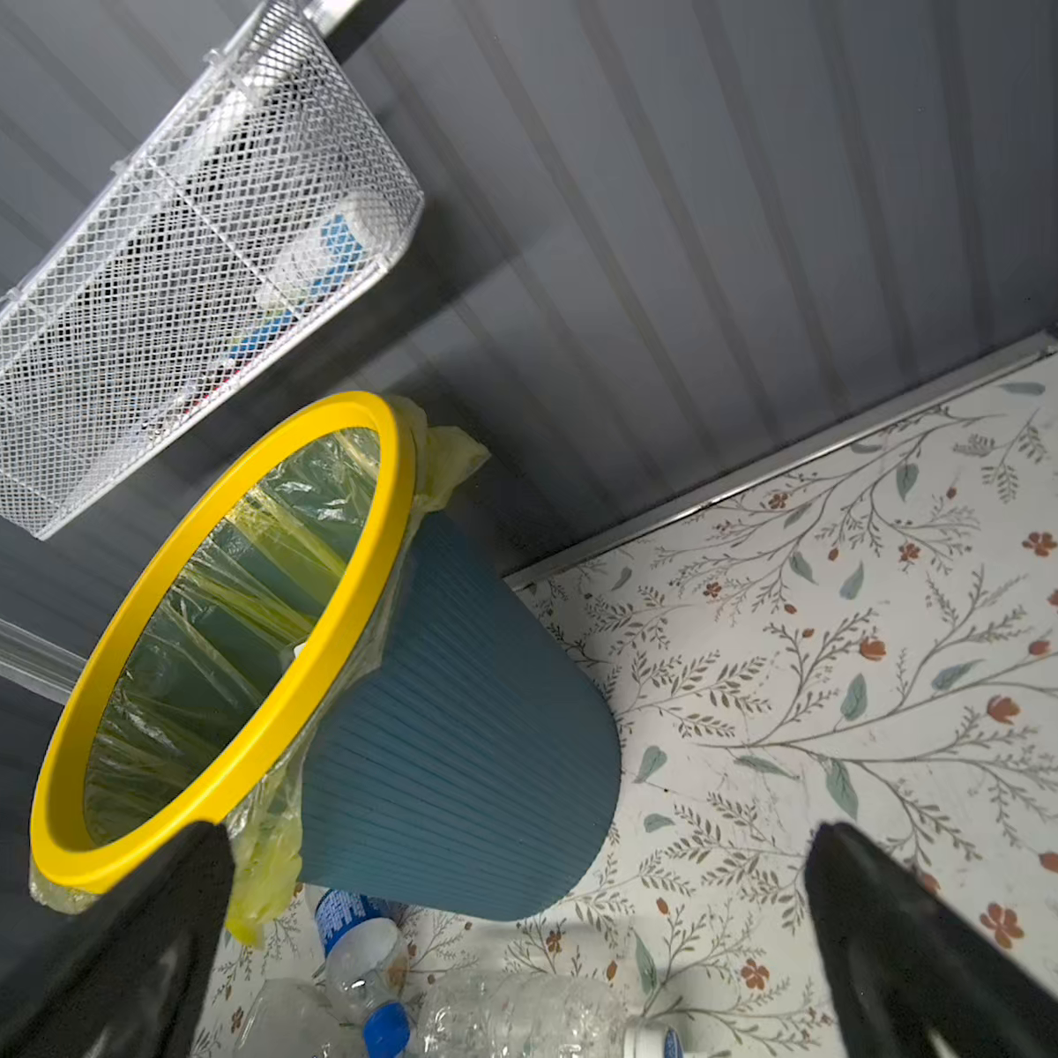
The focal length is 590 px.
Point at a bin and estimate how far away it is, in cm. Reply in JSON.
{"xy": [318, 641], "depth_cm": 23.6}
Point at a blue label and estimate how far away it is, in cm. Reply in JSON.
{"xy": [336, 920], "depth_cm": 46.4}
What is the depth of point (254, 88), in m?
0.348
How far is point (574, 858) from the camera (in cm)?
41.6
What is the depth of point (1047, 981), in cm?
27.6
